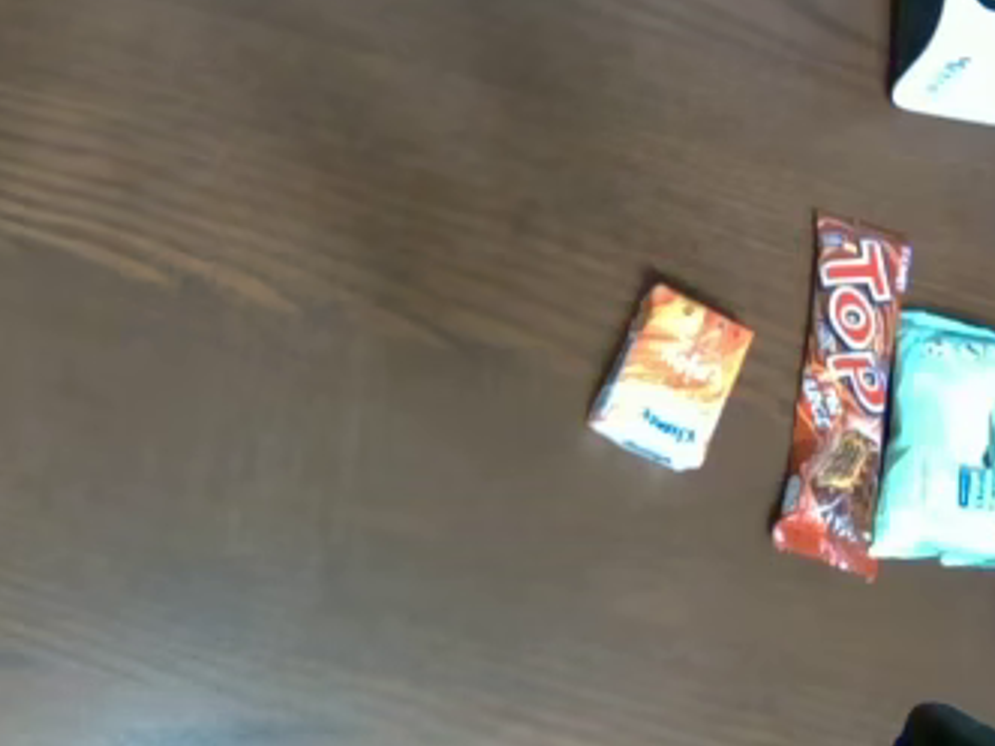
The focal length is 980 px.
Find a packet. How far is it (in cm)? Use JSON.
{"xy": [960, 512], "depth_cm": 44.9}
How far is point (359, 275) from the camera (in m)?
0.48
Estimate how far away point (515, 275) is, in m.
0.49
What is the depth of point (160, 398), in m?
0.46
